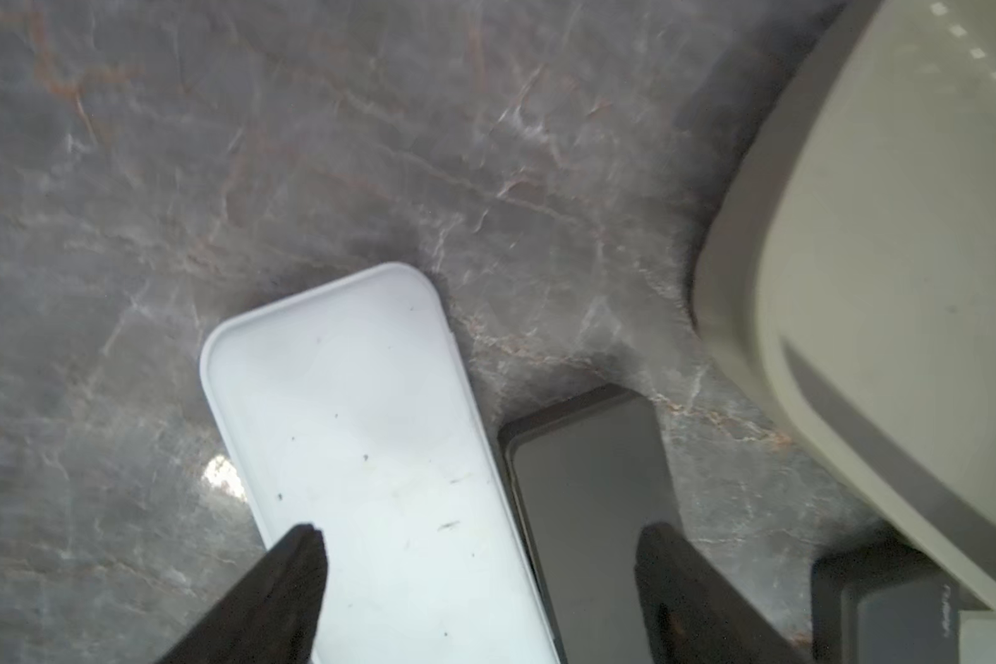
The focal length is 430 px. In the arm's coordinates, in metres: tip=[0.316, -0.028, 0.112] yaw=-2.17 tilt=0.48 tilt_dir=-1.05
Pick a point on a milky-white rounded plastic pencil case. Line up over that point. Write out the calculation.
Milky-white rounded plastic pencil case: pixel (375, 443)
Where the gripper would land: (430, 434)
Offset right in the image: about -0.021 m
Offset up in the image: about -0.002 m
Image right, in the arm's axes = (cos(yaw), sin(yaw)) = (cos(-2.17), sin(-2.17)) = (-0.564, -0.826)
Image up, in the arm's axes = (-sin(yaw), cos(yaw)) = (0.826, -0.564)
Move = offset right * image right + offset up * image up = -0.021 * (-0.564, -0.826) + (-0.002) * (0.826, -0.564) = (0.010, 0.018) m
Target = tip + move = (0.316, -0.028) + (0.010, 0.018) = (0.326, -0.010) m
Distance to move = sqrt(0.010^2 + 0.018^2) = 0.021 m
Already lined up (within 0.02 m)? 0.021 >= 0.02, so no
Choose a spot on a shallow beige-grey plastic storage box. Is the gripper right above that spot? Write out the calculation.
Shallow beige-grey plastic storage box: pixel (913, 260)
Where the gripper would land: (430, 434)
Offset right in the image: about 0.278 m
Offset up in the image: about 0.068 m
Image right, in the arm's axes = (cos(yaw), sin(yaw)) = (cos(-2.17), sin(-2.17)) = (-0.564, -0.826)
Image up, in the arm's axes = (-sin(yaw), cos(yaw)) = (0.826, -0.564)
Move = offset right * image right + offset up * image up = 0.278 * (-0.564, -0.826) + 0.068 * (0.826, -0.564) = (-0.101, -0.268) m
Target = tip + move = (0.316, -0.028) + (-0.101, -0.268) = (0.215, -0.296) m
Distance to move = sqrt((-0.101)^2 + (-0.268)^2) = 0.286 m
Lined up (within 0.02 m)? 0.286 >= 0.02, so no
